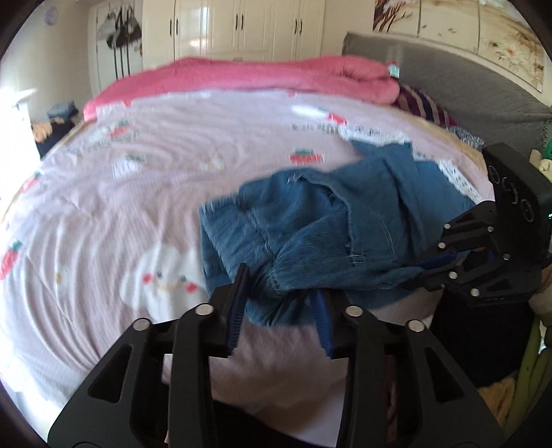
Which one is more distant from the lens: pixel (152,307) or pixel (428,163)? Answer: Pixel (428,163)
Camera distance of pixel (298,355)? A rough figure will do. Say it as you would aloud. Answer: One hundred forty-nine millimetres
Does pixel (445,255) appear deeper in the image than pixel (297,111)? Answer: No
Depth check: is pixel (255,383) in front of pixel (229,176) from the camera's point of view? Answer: Yes
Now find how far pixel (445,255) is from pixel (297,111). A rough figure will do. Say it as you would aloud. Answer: Five hundred eleven millimetres
